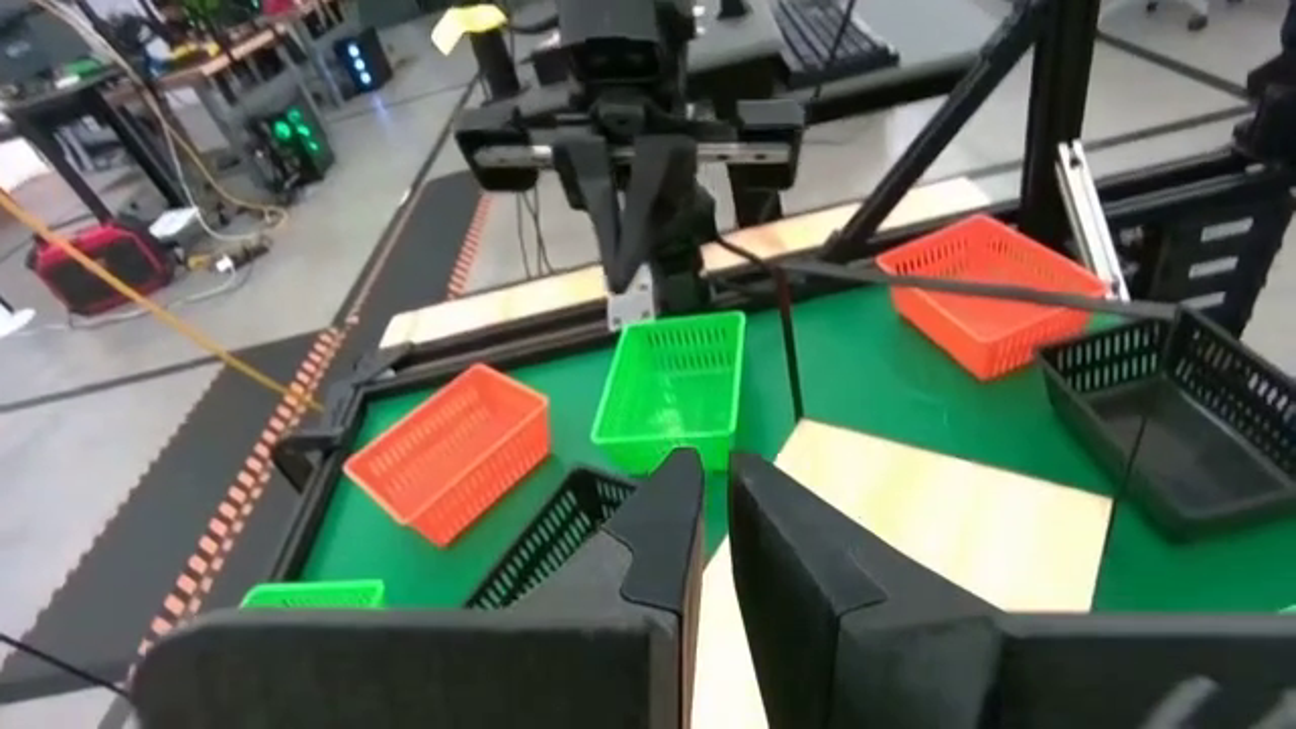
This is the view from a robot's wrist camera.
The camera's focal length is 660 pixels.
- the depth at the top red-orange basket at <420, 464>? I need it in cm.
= 59.0
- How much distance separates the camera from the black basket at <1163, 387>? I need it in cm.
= 47.8
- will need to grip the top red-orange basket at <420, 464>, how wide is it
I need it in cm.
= 15.5
